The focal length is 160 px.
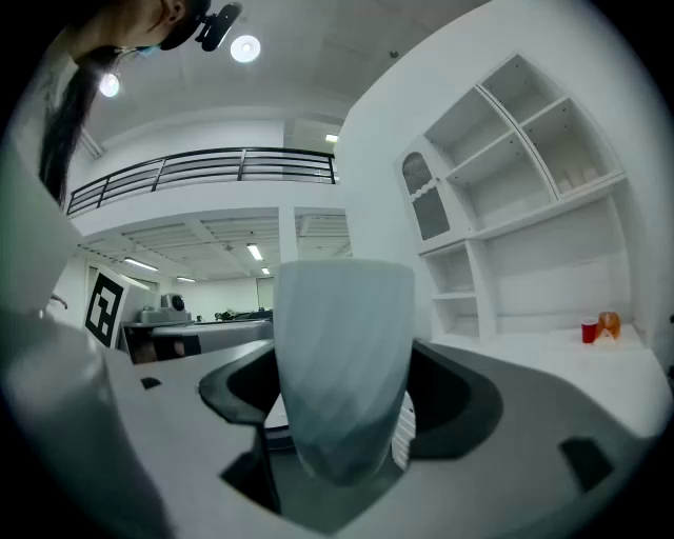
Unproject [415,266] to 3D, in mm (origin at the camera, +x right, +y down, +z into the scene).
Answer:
(596, 7, 1188)

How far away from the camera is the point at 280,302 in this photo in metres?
0.08

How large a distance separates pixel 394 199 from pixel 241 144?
3229mm

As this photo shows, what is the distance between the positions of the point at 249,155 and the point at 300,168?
3.055 feet

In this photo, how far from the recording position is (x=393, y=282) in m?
0.08

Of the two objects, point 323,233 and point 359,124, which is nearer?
point 359,124

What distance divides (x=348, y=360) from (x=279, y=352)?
0.129ft

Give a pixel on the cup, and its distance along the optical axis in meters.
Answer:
(340,362), 0.070 meters

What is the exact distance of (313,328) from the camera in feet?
0.23

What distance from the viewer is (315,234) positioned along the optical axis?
3.66m

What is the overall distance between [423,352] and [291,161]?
316.1 centimetres

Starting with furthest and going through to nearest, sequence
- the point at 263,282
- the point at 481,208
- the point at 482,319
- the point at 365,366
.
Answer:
the point at 263,282 > the point at 481,208 > the point at 482,319 > the point at 365,366

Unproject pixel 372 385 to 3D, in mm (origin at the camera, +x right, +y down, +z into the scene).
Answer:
(17, 64, 72)

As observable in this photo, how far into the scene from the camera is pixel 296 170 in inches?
96.87

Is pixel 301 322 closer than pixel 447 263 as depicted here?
Yes

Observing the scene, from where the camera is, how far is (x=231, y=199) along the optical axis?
1.77m

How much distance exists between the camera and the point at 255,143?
99.49 inches

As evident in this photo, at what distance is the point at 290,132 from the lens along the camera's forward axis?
3.16 meters
